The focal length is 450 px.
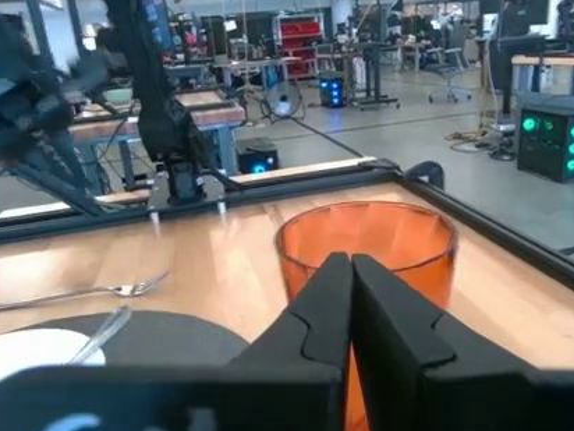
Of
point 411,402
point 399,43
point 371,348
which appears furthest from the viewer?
point 399,43

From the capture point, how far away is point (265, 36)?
15.094ft

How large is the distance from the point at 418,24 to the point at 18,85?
4966mm

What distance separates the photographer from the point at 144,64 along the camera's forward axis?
637 mm

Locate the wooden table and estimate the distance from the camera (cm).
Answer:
(216, 257), 63.6 cm

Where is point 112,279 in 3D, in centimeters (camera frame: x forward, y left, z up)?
(61.1, 23.1, -8.5)

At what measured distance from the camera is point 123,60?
630 mm

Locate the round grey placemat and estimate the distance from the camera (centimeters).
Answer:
(163, 335), 47.6 centimeters

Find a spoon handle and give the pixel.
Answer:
[102,332]

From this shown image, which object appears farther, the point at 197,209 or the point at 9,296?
the point at 197,209

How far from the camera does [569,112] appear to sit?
9.523ft

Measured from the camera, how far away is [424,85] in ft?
16.475

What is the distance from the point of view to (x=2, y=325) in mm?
524

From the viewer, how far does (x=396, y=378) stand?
7.0 centimetres

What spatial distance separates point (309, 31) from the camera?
15.217ft

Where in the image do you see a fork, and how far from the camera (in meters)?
[78,292], 0.580 meters

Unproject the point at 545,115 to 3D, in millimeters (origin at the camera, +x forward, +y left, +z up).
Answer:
(2997, -1789, 694)

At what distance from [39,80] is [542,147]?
3.367 meters

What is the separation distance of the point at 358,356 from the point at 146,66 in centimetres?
63.2

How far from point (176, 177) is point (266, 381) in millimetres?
780

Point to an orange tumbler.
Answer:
(417, 279)

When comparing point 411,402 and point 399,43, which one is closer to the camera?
point 411,402
